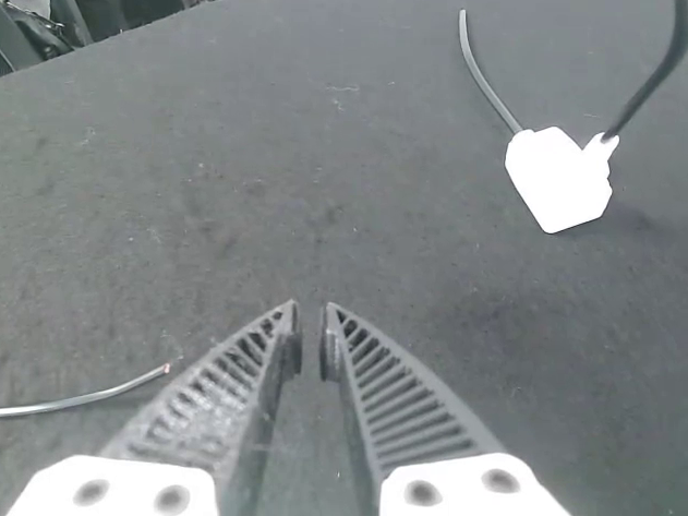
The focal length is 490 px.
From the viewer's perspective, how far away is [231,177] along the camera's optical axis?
288 millimetres

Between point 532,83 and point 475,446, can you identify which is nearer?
point 475,446

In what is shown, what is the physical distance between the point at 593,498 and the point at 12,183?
0.358 m

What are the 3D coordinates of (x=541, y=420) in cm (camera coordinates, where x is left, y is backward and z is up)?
(-7.6, -19.4, -6.2)

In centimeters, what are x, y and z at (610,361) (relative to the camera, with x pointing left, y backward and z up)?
(-10.7, -20.2, -4.2)

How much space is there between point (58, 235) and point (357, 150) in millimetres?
180

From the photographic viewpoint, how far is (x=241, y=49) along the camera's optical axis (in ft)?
1.156

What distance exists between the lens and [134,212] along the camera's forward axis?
0.286m

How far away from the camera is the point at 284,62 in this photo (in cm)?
33.6

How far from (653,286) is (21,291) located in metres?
0.314

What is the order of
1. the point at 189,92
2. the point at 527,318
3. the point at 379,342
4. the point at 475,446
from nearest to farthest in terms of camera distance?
the point at 475,446
the point at 379,342
the point at 527,318
the point at 189,92

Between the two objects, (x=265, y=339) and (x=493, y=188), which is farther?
(x=493, y=188)

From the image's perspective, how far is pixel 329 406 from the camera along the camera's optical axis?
0.684 feet

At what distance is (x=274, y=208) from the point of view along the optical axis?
0.270 meters

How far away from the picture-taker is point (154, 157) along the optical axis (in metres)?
0.307

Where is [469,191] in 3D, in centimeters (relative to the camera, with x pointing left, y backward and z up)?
(-6.5, -25.7, 3.4)

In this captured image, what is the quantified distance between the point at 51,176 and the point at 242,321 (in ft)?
0.587

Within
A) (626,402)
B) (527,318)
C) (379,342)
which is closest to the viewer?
(379,342)

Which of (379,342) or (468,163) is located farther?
(468,163)

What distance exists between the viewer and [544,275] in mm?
226

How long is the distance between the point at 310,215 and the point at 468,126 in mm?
105

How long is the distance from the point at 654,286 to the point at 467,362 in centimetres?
8.8

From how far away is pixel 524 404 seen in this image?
7.79 inches
